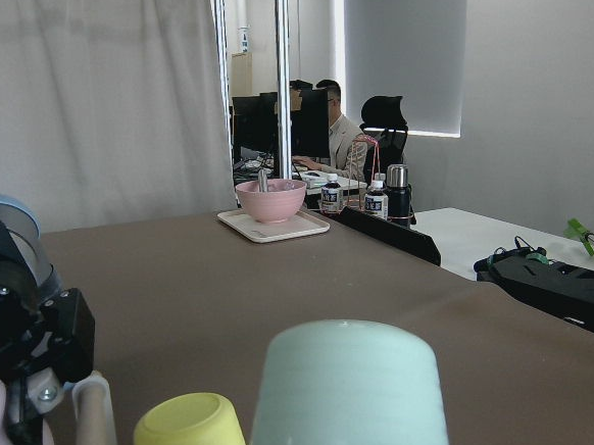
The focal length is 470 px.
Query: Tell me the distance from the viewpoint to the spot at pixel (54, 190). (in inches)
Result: Approximately 70.1 in.
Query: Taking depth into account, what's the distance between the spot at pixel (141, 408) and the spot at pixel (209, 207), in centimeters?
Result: Approximately 153.9 cm.
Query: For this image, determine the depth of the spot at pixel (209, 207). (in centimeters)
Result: Approximately 203.3 cm.
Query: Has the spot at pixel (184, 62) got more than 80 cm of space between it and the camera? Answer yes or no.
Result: Yes.
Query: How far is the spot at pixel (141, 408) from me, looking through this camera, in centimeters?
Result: Approximately 53.3 cm.
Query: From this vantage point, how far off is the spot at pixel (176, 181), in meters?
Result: Approximately 1.956 m.
